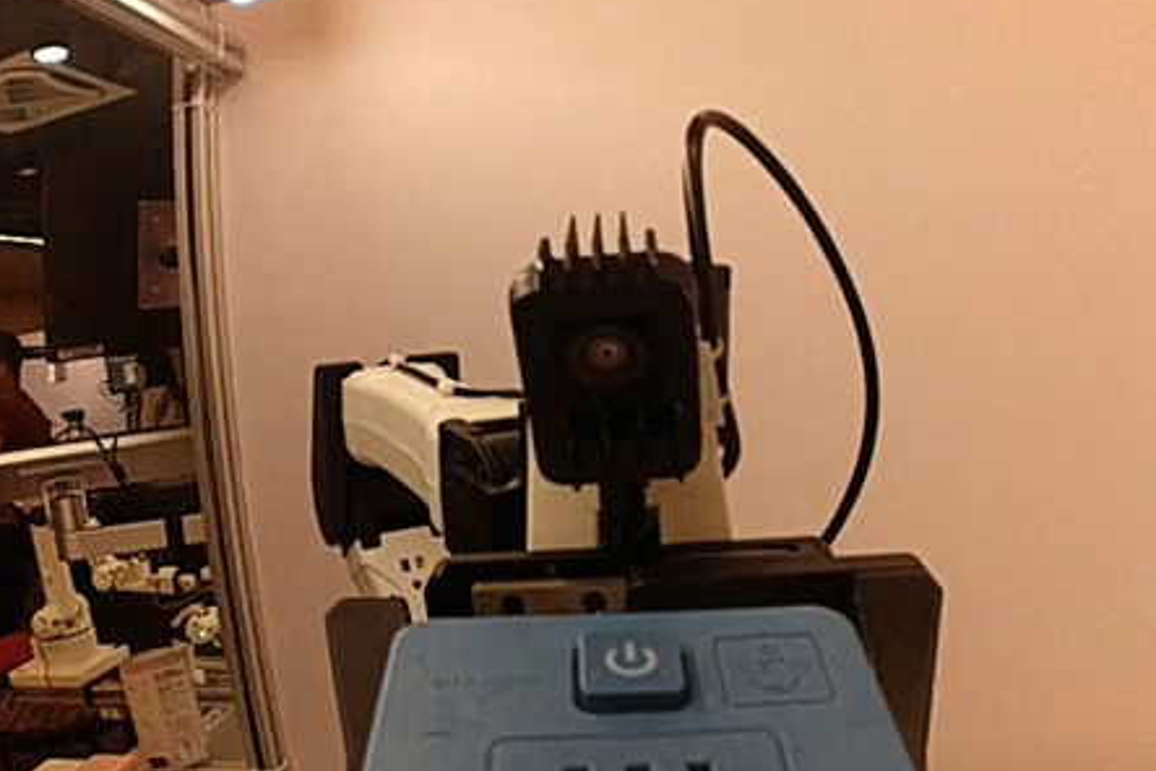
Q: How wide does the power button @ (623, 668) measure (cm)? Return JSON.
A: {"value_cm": 1.2}
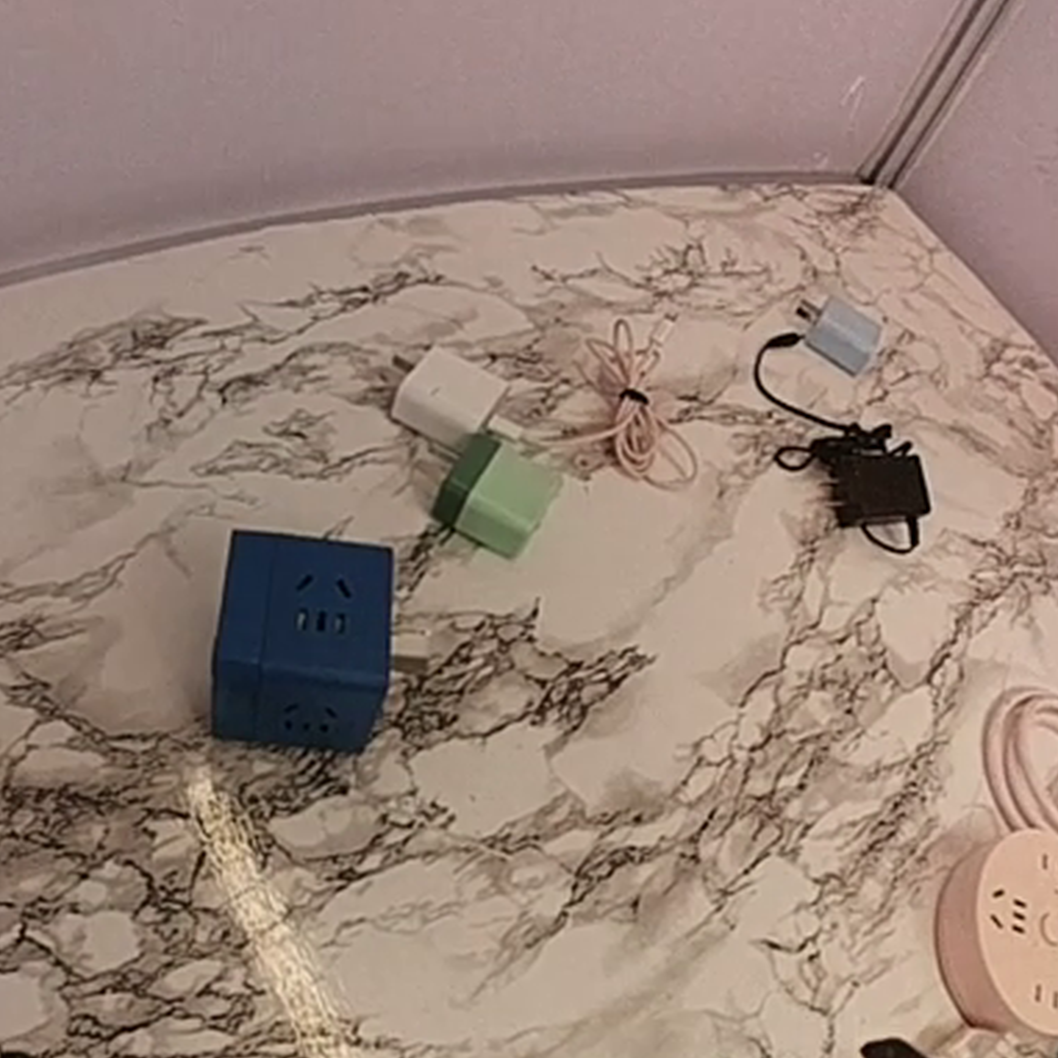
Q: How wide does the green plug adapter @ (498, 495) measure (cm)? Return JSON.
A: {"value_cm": 4.3}
